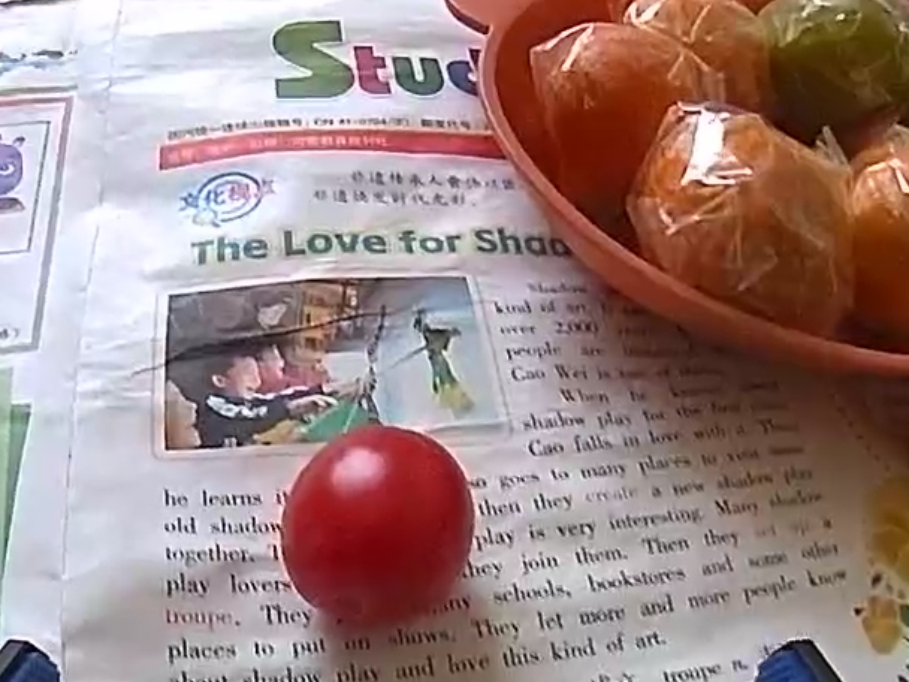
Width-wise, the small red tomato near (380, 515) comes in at 0.027 metres.
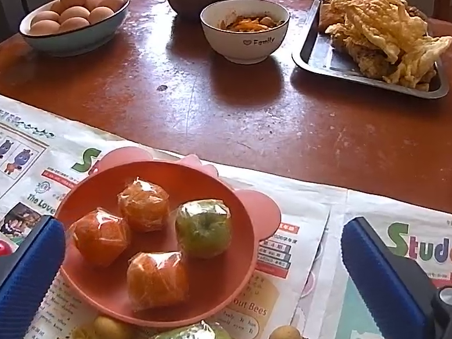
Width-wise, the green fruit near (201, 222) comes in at 0.036 metres.
